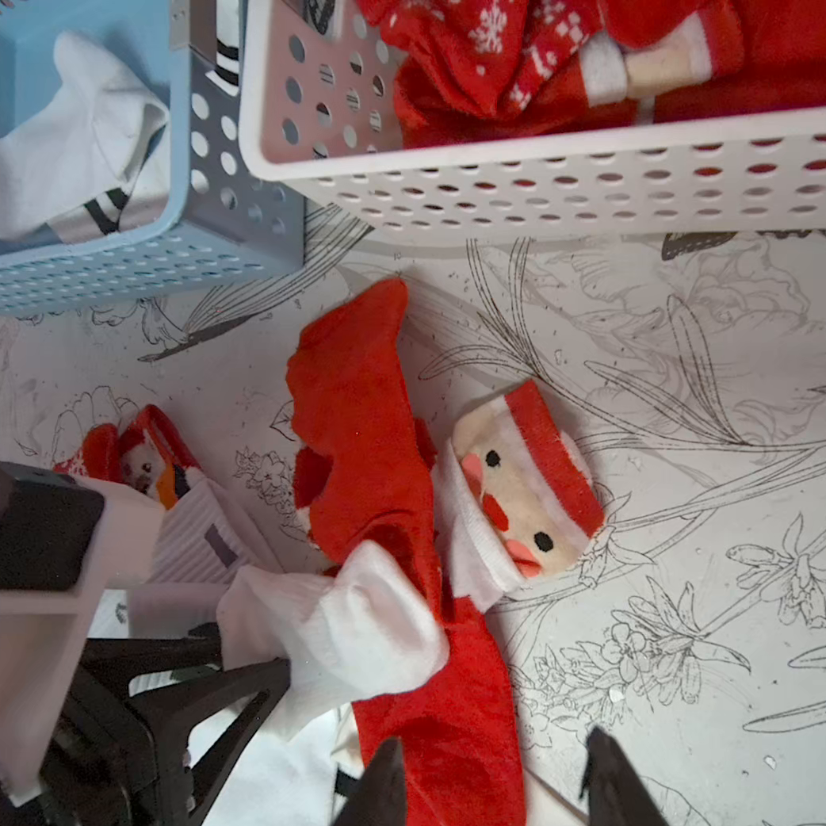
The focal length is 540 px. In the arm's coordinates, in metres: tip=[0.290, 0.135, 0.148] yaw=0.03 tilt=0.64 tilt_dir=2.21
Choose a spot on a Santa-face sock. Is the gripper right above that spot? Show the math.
Santa-face sock: at (529, 494)
Going straight down, the gripper lands at: (627, 611)
Error right in the picture ≈ -0.034 m
Error up in the picture ≈ 0.046 m
Picture right, in the arm's axes = (cos(yaw), sin(yaw)) = (cos(0.03), sin(0.03)) = (1.000, 0.030)
Picture up, in the arm's axes = (-sin(yaw), cos(yaw)) = (-0.030, 1.000)
Move = error right × picture right + error up × picture up = -0.034 × (1.000, 0.030) + 0.046 × (-0.030, 1.000) = (-0.035, 0.045) m
Goal = tip + move = (0.290, 0.135) + (-0.035, 0.045) = (0.255, 0.180) m
Distance to move = √((-0.035)² + 0.045²) = 0.057 m
Lined up (within 0.02 m)? 0.057 ≥ 0.02, so no
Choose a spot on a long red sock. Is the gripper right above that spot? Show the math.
Long red sock: at (364, 427)
Going straight down, the gripper lands at: (627, 611)
Error right in the picture ≈ -0.099 m
Error up in the picture ≈ 0.071 m
Picture right, in the arm's axes = (cos(yaw), sin(yaw)) = (cos(0.03), sin(0.03)) = (1.000, 0.030)
Picture up, in the arm's axes = (-sin(yaw), cos(yaw)) = (-0.030, 1.000)
Move = error right × picture right + error up × picture up = -0.099 × (1.000, 0.030) + 0.071 × (-0.030, 1.000) = (-0.101, 0.068) m
Goal = tip + move = (0.290, 0.135) + (-0.101, 0.068) = (0.189, 0.203) m
Distance to move = √((-0.101)² + 0.068²) = 0.122 m
Lined up (within 0.02 m)? 0.122 ≥ 0.02, so no
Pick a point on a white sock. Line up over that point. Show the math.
White sock: at (356, 627)
Going straight down, the gripper lands at: (627, 611)
Error right in the picture ≈ -0.103 m
Error up in the picture ≈ -0.006 m
Picture right, in the arm's axes = (cos(yaw), sin(yaw)) = (cos(0.03), sin(0.03)) = (1.000, 0.030)
Picture up, in the arm's axes = (-sin(yaw), cos(yaw)) = (-0.030, 1.000)
Move = error right × picture right + error up × picture up = -0.103 × (1.000, 0.030) + (-0.006) × (-0.030, 1.000) = (-0.103, -0.009) m
Goal = tip + move = (0.290, 0.135) + (-0.103, -0.009) = (0.187, 0.126) m
Distance to move = √((-0.103)² + (-0.009)²) = 0.103 m
Already lined up (within 0.02 m)? 0.103 ≥ 0.02, so no
